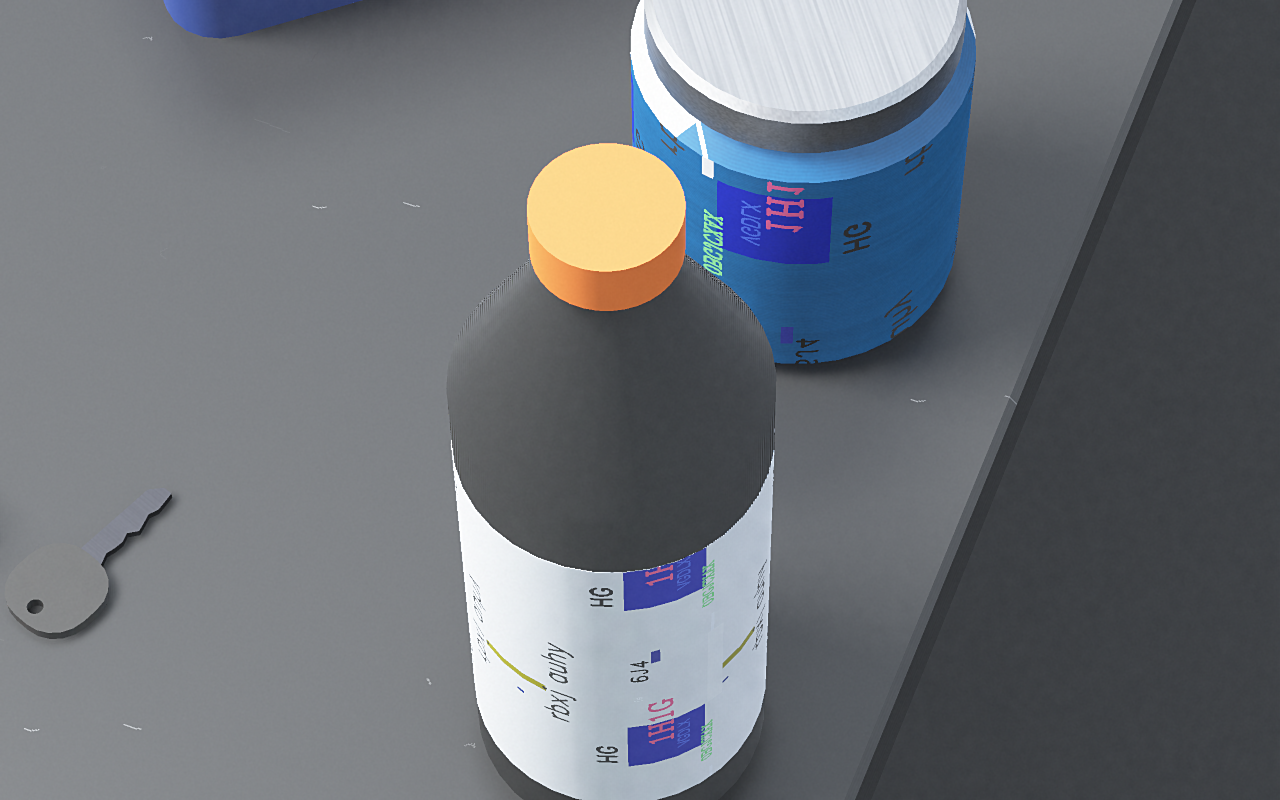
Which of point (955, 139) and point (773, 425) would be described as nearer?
point (773, 425)

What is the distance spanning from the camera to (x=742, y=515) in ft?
2.467

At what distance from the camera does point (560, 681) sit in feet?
2.586

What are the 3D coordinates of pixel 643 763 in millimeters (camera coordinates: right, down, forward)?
(1, 80, 816)

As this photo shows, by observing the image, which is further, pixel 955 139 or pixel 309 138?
pixel 309 138

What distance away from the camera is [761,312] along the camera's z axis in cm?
89.0

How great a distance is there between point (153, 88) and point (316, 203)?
0.058 m

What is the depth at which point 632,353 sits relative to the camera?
0.711m

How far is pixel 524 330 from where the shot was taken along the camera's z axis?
0.719m

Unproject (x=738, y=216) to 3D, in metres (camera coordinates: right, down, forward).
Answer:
(0.023, -0.043, 0.861)

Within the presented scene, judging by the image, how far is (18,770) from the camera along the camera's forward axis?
0.854 meters

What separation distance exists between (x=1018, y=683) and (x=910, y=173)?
2.361ft

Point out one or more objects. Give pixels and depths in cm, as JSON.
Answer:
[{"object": "bottle", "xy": [614, 497], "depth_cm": 72.7}]

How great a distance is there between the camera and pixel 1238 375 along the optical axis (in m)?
1.631

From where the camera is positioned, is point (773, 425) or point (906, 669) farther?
point (906, 669)

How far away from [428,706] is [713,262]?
4.94 inches

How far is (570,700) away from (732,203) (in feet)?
0.435

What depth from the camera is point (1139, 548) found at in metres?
1.583
